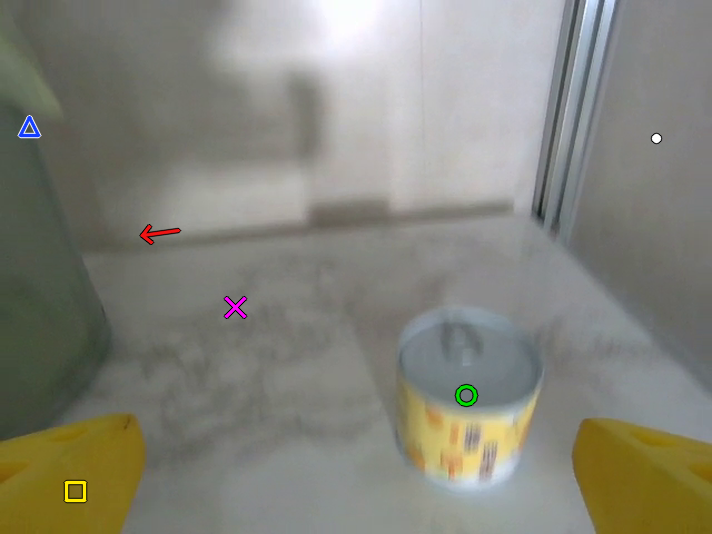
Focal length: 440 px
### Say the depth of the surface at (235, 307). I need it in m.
Somewhere near 0.379 m.

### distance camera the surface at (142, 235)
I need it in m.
Roughly 0.494 m.

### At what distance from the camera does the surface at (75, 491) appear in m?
It's roughly 0.073 m from the lens.

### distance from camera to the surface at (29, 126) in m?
Around 0.264 m.

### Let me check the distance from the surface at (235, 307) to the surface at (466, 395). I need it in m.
Around 0.233 m, point to point.

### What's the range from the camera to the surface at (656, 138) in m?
Looks like 0.377 m.

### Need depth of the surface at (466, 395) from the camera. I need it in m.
Somewhere near 0.210 m.

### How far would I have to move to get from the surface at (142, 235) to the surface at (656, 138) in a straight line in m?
approx 0.522 m

